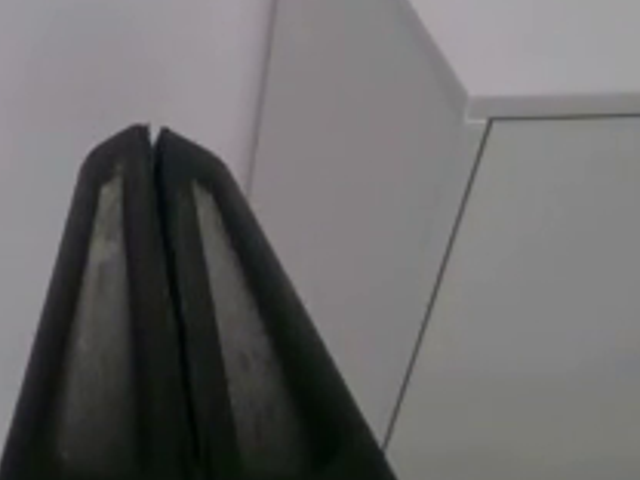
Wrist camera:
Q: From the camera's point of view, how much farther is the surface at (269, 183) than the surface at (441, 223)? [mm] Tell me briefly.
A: Roughly 230mm.
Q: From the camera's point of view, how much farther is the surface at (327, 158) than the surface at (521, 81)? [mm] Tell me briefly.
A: Roughly 146mm.
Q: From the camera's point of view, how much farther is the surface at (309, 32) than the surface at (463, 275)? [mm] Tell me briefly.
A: Roughly 133mm.
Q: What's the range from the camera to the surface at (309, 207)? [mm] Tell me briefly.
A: Close to 506mm.
